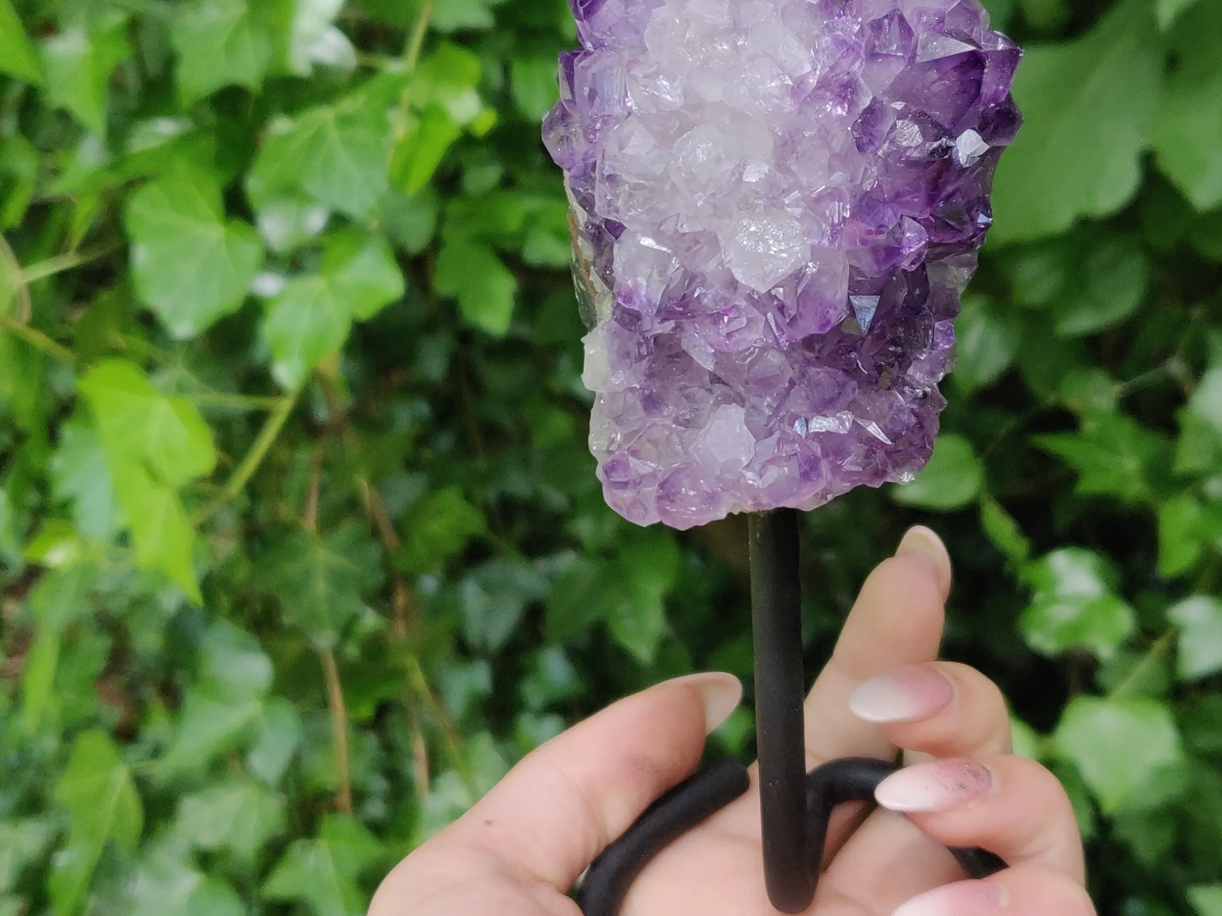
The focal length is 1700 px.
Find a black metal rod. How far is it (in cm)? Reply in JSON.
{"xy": [781, 708], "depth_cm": 30.4}
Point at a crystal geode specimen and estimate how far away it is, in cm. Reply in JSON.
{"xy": [773, 188], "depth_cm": 25.4}
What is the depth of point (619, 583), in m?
0.46
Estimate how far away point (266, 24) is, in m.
0.38
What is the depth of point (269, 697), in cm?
43.7
